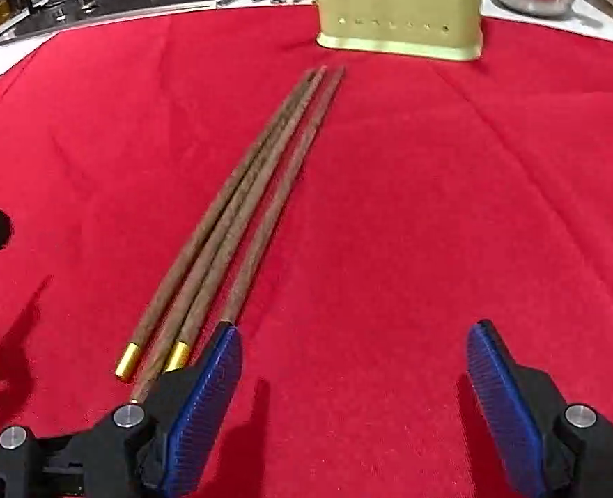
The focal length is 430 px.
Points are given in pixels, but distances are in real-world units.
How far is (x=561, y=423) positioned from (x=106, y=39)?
0.58 metres

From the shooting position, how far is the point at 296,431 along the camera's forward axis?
0.14 meters

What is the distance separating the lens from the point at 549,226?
182 mm

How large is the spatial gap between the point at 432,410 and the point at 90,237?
193 millimetres

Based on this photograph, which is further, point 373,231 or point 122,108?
point 122,108

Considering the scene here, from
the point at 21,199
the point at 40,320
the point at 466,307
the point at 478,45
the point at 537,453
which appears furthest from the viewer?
the point at 478,45

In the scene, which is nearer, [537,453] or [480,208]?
[537,453]

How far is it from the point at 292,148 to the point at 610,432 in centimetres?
21.5

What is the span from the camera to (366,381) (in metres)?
0.15

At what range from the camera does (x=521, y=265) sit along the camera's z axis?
171 mm

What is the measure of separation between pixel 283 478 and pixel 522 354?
0.10 meters

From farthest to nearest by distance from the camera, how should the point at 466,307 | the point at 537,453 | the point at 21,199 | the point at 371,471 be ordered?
the point at 21,199
the point at 466,307
the point at 371,471
the point at 537,453

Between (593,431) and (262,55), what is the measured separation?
355 millimetres

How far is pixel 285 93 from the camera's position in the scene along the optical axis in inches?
11.45

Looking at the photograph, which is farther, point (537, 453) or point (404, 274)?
point (404, 274)

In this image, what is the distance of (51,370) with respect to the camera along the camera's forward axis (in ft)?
0.54

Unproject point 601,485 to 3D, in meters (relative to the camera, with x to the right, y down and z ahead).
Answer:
(0.047, 0.041, 0.051)

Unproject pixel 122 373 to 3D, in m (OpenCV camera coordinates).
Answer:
(-0.075, 0.051, 0.157)

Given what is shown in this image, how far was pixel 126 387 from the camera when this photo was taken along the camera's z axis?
0.16 meters

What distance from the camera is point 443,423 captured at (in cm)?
13.3

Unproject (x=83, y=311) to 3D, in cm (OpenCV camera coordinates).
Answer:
(-10.7, 3.1, 18.5)

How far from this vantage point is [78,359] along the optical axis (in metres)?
0.17

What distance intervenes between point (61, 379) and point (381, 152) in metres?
0.20
